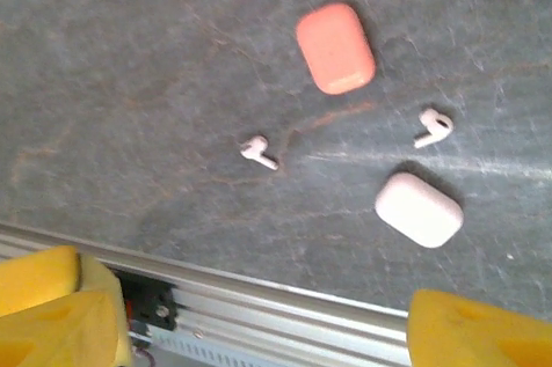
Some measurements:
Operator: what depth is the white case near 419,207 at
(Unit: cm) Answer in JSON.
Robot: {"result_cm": 32.9}
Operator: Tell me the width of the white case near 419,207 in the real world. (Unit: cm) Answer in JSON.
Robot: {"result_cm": 6.0}
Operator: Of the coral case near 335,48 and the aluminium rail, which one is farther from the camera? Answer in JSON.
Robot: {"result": "aluminium rail"}
